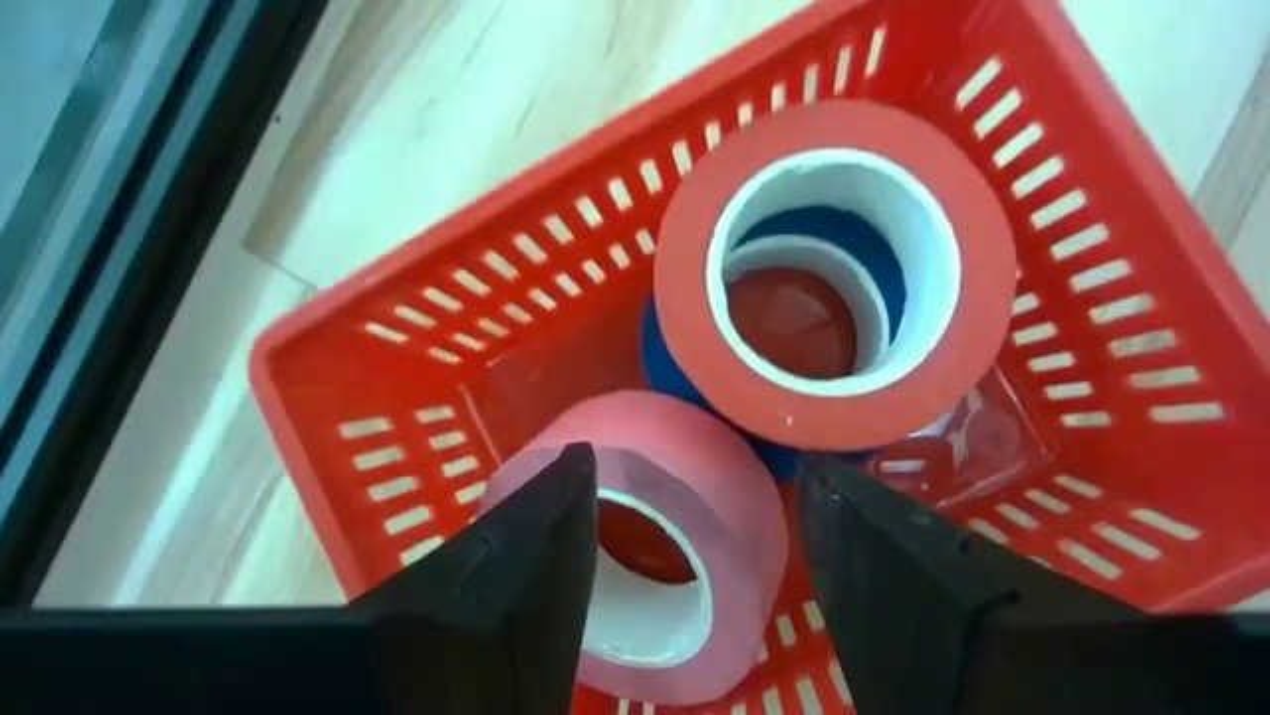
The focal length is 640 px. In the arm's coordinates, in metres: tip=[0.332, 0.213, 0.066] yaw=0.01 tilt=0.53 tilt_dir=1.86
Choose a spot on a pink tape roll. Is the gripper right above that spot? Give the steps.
Pink tape roll: pixel (665, 437)
Spot straight below the gripper: (700, 475)
Error right in the picture ≈ -0.006 m
Error up in the picture ≈ 0.006 m
Picture right, in the arm's axes = (cos(yaw), sin(yaw)) = (cos(0.01), sin(0.01)) = (1.000, 0.010)
Picture up, in the arm's axes = (-sin(yaw), cos(yaw)) = (-0.010, 1.000)
Move = error right · picture right + error up · picture up = -0.006 · (1.000, 0.010) + 0.006 · (-0.010, 1.000) = (-0.006, 0.006) m
Target = tip + move = (0.332, 0.213) + (-0.006, 0.006) = (0.326, 0.219) m
Length of the move = √((-0.006)² + 0.006²) = 0.008 m
Lined up (within 0.02 m)? 0.008 < 0.02, so yes
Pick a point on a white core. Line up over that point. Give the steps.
White core: pixel (927, 259)
Spot straight below the gripper: (700, 475)
Error right in the picture ≈ 0.042 m
Error up in the picture ≈ 0.039 m
Picture right, in the arm's axes = (cos(yaw), sin(yaw)) = (cos(0.01), sin(0.01)) = (1.000, 0.010)
Picture up, in the arm's axes = (-sin(yaw), cos(yaw)) = (-0.010, 1.000)
Move = error right · picture right + error up · picture up = 0.042 · (1.000, 0.010) + 0.039 · (-0.010, 1.000) = (0.042, 0.039) m
Target = tip + move = (0.332, 0.213) + (0.042, 0.039) = (0.374, 0.252) m
Length of the move = √(0.042² + 0.039²) = 0.057 m
Lined up before the move (within 0.02 m)? 0.057 ≥ 0.02, so no
